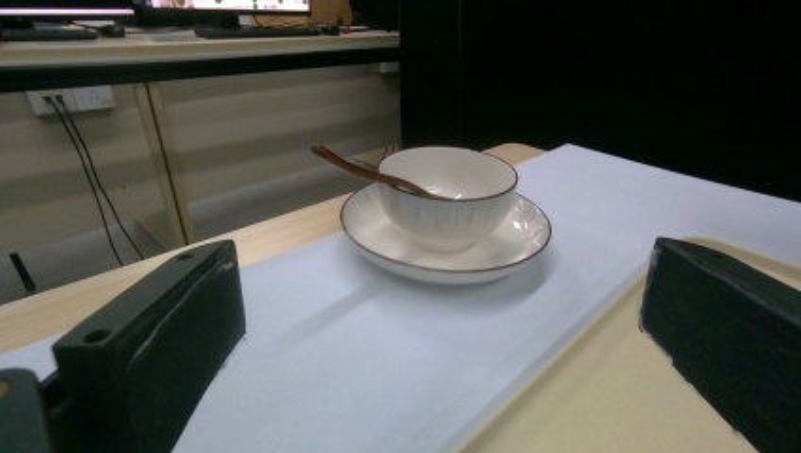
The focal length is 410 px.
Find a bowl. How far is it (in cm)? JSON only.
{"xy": [460, 174], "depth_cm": 38.2}
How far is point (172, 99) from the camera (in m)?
1.242
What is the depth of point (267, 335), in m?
0.267
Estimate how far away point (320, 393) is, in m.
0.229
